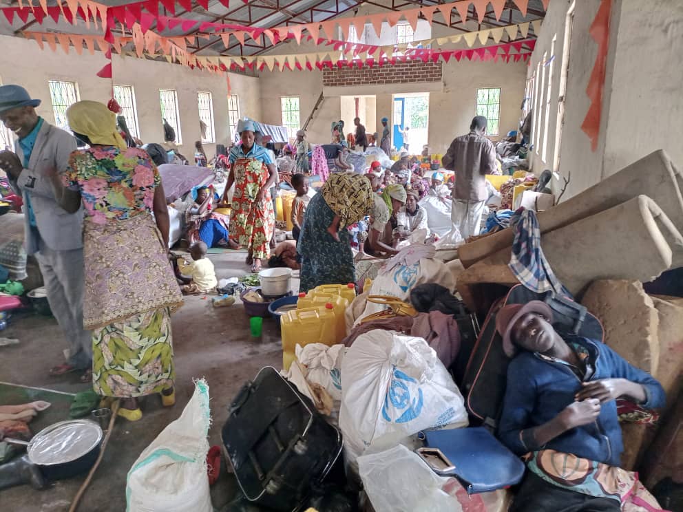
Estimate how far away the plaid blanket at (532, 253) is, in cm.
199.4
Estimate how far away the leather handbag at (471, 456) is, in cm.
159.3
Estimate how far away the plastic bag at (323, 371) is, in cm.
226.4
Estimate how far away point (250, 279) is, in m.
5.25
